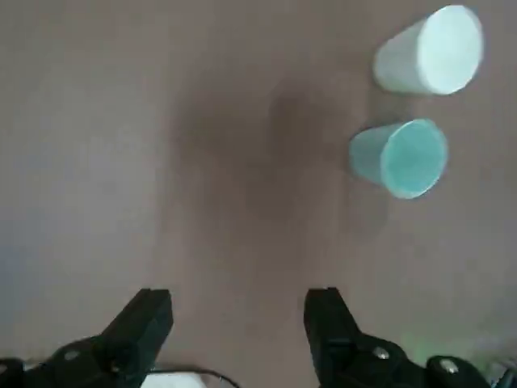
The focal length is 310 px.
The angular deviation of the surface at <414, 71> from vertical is 6°.
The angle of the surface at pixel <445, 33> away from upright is 87°.
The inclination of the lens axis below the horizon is 70°.
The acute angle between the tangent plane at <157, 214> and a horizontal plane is 0°.
